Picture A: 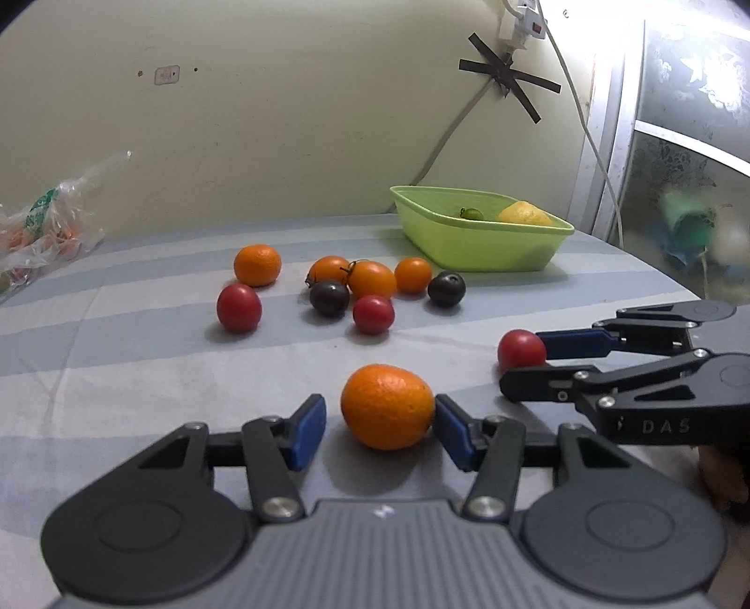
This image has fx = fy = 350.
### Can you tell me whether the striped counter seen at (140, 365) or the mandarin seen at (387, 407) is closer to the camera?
The mandarin.

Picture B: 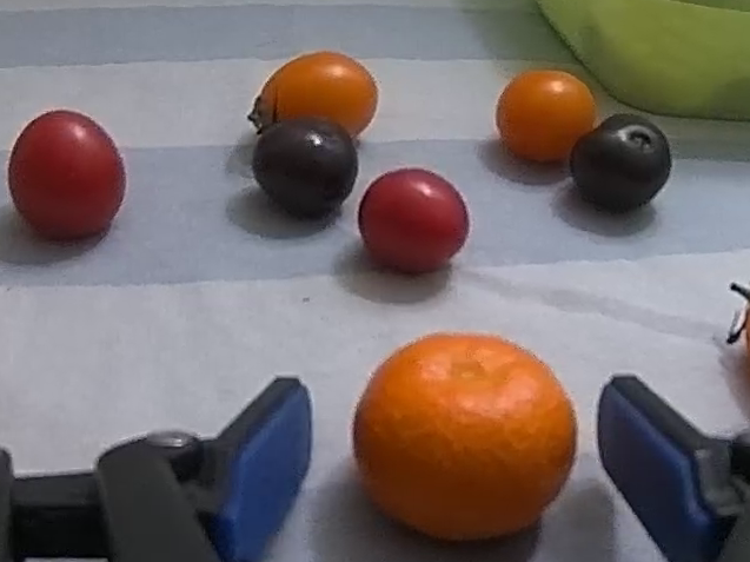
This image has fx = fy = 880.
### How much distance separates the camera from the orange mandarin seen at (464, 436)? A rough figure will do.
0.13 m.

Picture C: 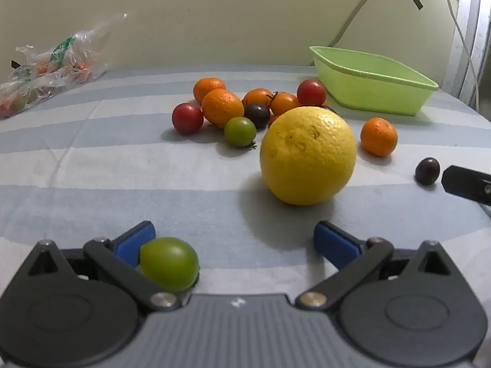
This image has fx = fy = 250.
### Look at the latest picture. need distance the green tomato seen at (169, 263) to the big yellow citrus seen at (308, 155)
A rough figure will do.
0.09 m.

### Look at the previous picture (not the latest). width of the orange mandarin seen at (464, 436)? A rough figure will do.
0.04 m.

